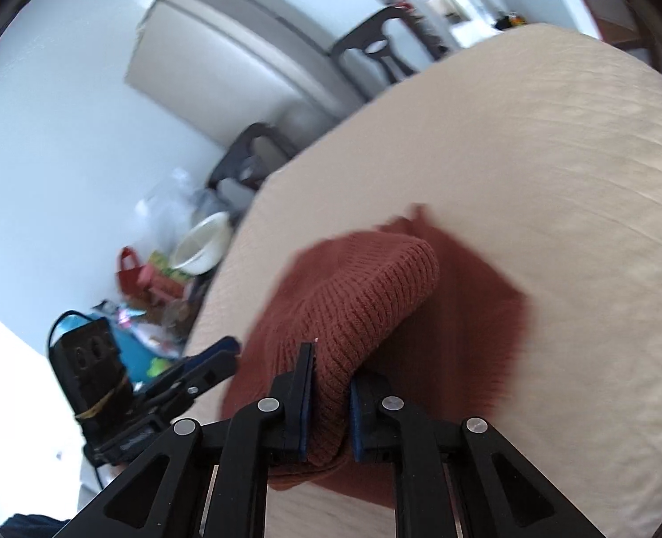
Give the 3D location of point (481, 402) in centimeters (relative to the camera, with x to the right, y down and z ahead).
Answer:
(7.8, 6.7, 11.2)

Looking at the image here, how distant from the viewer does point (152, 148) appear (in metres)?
1.031

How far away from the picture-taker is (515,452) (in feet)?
0.163

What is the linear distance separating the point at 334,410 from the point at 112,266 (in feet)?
3.609

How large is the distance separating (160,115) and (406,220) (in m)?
1.522

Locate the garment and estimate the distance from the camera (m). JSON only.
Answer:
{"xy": [372, 287], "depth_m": 0.104}

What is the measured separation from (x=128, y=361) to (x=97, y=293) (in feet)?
1.254

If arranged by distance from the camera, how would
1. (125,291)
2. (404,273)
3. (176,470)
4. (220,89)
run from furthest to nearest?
(220,89) > (125,291) > (404,273) > (176,470)

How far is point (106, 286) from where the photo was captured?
0.766m

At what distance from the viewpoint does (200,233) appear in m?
0.828

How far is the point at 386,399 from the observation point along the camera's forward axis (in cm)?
7.8

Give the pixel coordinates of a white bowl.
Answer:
(203, 242)

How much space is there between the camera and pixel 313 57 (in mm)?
1055

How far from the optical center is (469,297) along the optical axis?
0.147 metres

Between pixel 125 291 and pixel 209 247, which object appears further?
pixel 125 291

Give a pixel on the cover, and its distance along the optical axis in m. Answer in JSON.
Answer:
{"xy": [528, 140], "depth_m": 0.169}

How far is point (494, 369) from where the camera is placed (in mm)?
117

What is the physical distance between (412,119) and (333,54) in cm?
88.1

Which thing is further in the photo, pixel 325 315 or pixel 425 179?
pixel 425 179

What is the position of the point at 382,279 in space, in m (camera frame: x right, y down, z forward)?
(0.020, 0.004, 0.106)
